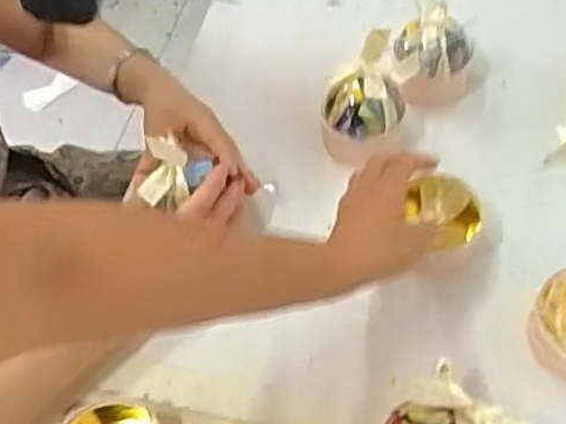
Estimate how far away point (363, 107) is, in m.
0.650
